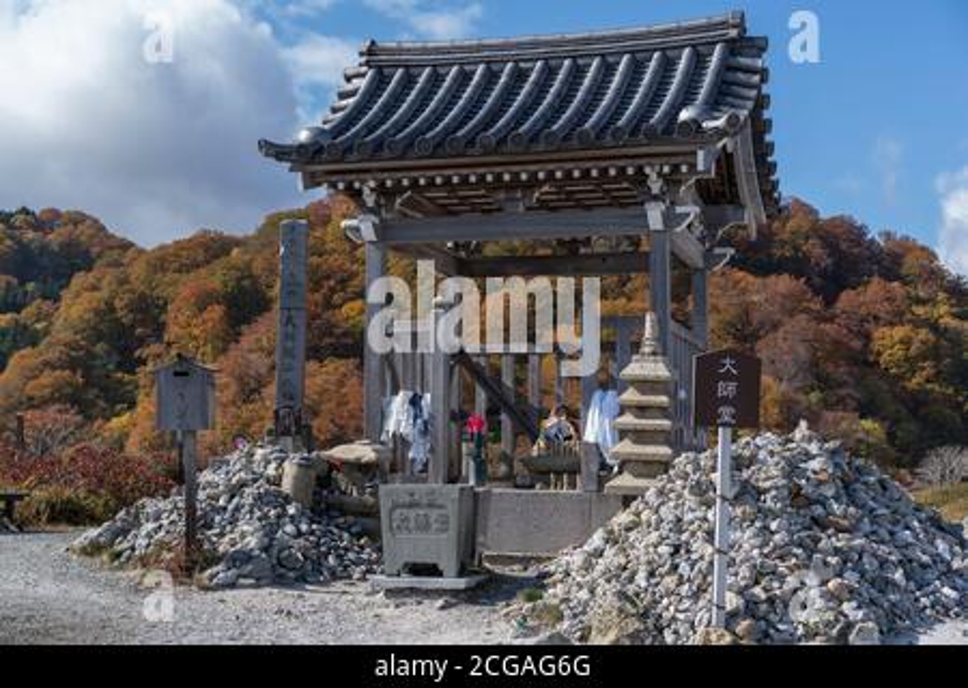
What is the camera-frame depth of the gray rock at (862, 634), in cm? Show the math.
Edges: (848, 635), (881, 635)
True span across the view ~ 20.9 cm
Span in pixels = 881 - 848 = 33 px
Focal length ~ 1140 px
Distance from the camera = focal length * true span / span in pixels = 1140 * 20.9 / 33 = 722.0 cm
